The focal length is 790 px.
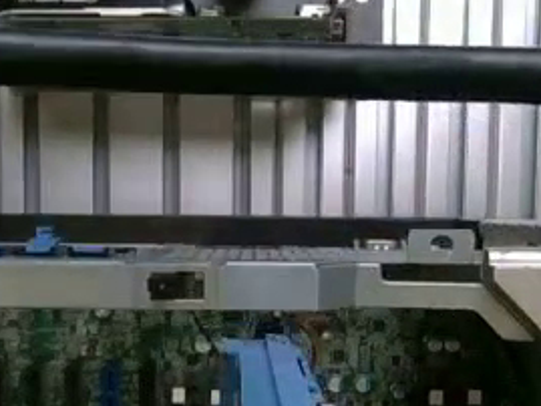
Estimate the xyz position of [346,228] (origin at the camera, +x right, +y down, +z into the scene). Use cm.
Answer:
(4.1, 1.4, 43.1)

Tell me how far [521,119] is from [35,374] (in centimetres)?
30.4

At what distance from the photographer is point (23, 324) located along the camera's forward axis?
42.5 centimetres

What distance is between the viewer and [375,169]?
17.68 inches

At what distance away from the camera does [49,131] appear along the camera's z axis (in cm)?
44.1

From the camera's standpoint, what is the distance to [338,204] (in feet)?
1.467

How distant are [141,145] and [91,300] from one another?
182mm

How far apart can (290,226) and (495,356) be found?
0.130m

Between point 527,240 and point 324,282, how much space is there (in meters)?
0.093

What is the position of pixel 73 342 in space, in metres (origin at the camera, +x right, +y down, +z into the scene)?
(-0.108, 0.077, 0.425)

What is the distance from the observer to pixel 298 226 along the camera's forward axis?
17.01 inches

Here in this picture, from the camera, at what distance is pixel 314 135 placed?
44.9cm

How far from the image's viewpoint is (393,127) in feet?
1.477

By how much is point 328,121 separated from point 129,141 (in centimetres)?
11.1

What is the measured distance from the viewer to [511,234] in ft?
1.122

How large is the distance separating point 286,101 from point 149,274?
7.78 inches

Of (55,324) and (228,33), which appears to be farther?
(55,324)

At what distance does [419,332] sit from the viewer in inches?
16.97

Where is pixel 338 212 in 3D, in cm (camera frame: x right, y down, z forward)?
(3.8, 0.6, 44.7)
